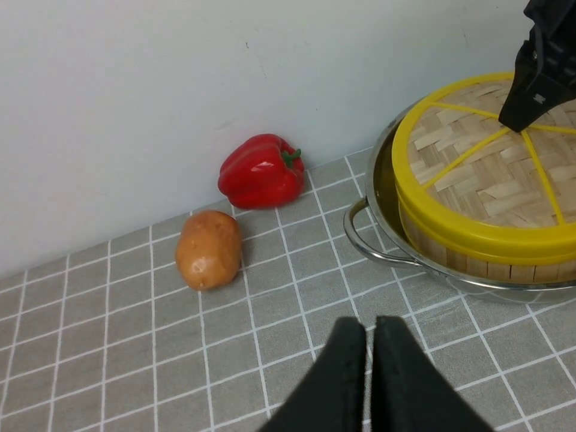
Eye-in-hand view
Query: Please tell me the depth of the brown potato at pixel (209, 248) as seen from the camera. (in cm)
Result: 51.1
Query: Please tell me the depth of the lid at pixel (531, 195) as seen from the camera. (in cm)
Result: 44.2
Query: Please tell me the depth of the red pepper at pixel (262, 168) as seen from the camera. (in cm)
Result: 55.6
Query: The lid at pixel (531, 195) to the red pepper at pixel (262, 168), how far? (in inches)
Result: 10.5
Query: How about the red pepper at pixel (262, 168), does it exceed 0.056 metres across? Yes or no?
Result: Yes
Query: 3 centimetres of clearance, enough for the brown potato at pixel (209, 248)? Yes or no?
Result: No
